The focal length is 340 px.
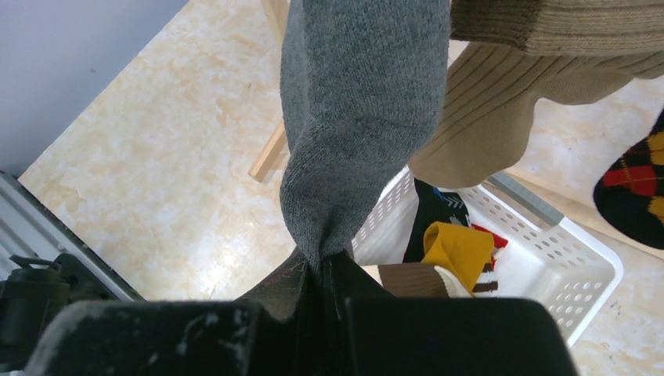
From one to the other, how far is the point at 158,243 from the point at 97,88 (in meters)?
0.301

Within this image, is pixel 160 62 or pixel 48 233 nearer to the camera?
pixel 48 233

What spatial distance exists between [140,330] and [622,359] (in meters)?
0.471

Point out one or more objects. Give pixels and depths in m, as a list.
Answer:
- tan sock (501, 102): 0.137 m
- grey sock (360, 117): 0.089 m
- basket (579, 266): 0.335 m

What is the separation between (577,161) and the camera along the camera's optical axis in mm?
414

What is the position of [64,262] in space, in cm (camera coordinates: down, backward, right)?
(9.6, -44.2, -35.4)

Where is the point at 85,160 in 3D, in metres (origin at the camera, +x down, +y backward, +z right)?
(-0.044, -0.501, -0.369)

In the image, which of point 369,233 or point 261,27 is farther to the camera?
point 261,27

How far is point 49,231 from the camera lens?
470 millimetres

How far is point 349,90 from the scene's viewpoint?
0.085 meters

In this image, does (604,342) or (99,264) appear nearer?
(604,342)

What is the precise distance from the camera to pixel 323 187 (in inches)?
3.92

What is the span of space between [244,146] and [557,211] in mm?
381

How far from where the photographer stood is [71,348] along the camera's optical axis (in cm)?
3.0

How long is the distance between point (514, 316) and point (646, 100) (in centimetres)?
56.5

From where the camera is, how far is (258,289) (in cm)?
8.5

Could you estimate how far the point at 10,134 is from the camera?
0.512 m

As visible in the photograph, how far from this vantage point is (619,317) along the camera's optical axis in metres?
0.355
